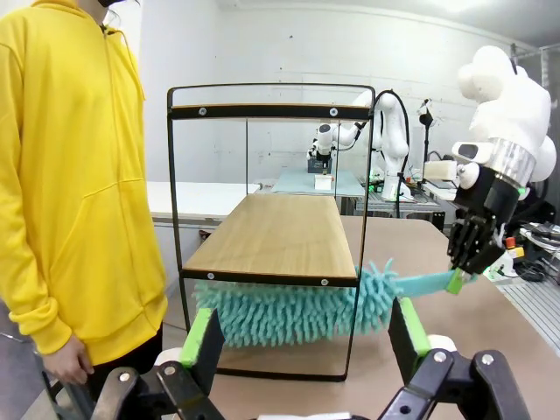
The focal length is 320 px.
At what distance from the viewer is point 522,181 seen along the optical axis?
34.8cm

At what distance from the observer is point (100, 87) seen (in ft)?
1.388

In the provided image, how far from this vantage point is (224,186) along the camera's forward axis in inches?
63.36

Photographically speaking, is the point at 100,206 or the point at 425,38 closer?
the point at 100,206

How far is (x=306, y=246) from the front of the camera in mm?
420

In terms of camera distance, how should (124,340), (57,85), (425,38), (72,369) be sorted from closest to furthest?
(57,85), (72,369), (124,340), (425,38)

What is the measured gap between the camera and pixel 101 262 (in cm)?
45.2

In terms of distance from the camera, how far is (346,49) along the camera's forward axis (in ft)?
10.833

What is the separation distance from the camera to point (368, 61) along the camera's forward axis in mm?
3324

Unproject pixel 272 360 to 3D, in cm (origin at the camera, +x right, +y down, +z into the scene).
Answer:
(-1.1, 21.0, 42.6)

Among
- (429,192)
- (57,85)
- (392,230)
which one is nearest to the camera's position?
(57,85)

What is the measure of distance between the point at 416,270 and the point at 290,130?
304.5 cm

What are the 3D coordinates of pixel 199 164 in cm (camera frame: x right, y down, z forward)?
(-78.1, -49.4, 298.8)

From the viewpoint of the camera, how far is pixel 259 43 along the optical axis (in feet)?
10.889

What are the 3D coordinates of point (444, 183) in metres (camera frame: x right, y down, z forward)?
(1.271, -0.245, 2.221)

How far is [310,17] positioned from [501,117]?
3.594m

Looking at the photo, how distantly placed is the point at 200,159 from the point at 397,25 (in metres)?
2.819

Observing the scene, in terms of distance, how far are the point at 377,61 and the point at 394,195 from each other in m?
2.113

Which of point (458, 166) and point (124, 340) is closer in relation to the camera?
point (458, 166)

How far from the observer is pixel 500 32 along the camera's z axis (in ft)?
9.429

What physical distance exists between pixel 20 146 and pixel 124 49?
0.292 m

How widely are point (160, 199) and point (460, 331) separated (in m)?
1.220

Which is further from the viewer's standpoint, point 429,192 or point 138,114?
point 429,192
